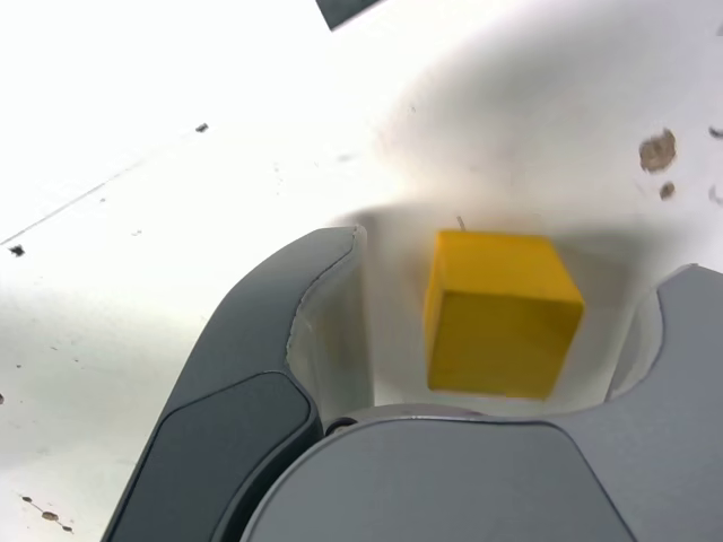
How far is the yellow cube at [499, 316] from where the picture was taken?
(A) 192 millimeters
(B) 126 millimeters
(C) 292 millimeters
B
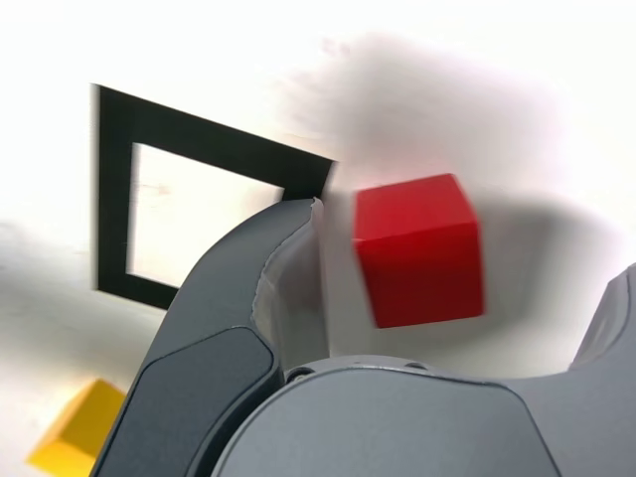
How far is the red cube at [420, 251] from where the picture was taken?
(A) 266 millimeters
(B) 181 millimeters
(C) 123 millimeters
C
